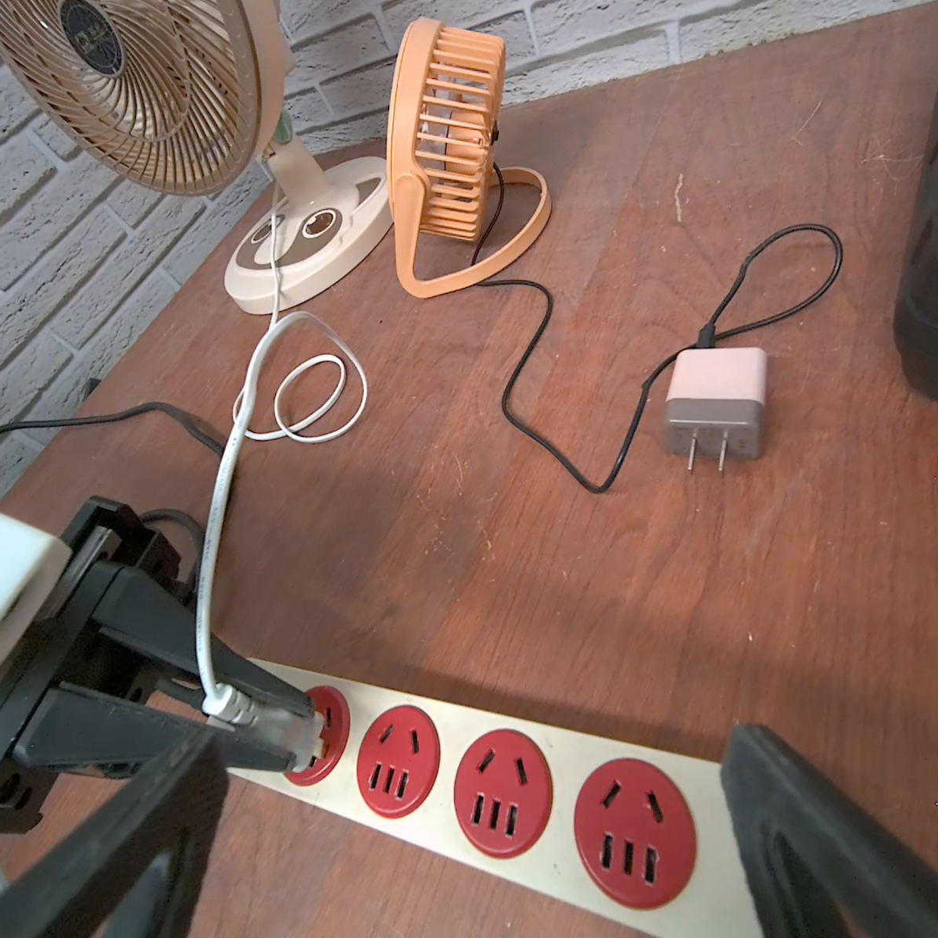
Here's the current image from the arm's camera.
**Question:** The power strip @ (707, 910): how do the jaws need to move on all three axes to get there? In millimeters, please. Digits only. Positive means right and up and forward.
**Answer:** (+63, -81, +16)

